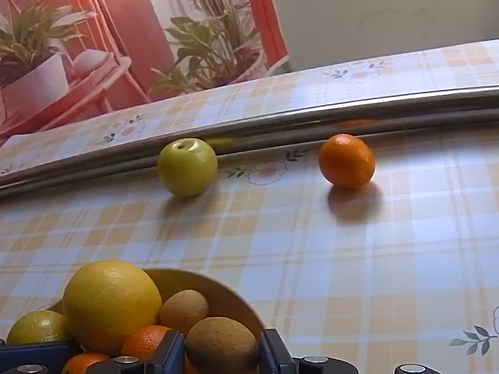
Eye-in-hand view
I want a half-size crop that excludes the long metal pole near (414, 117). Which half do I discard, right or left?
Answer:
right
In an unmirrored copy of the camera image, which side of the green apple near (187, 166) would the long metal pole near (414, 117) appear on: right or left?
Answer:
right
